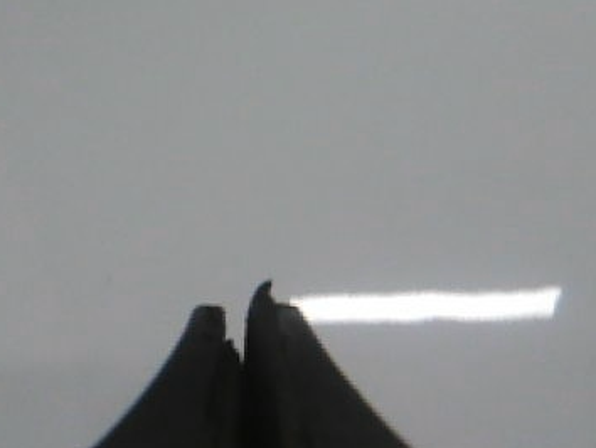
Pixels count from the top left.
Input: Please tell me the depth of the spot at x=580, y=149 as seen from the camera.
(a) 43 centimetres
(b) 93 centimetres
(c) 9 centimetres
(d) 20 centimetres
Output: (a)
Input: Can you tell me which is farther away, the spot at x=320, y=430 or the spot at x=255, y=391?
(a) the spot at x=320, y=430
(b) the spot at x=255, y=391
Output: (b)
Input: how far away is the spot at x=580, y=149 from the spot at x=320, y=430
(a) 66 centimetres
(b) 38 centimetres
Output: (b)
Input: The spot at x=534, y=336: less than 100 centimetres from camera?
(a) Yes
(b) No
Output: (a)
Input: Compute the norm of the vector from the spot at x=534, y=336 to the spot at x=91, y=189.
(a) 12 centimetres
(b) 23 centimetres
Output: (b)
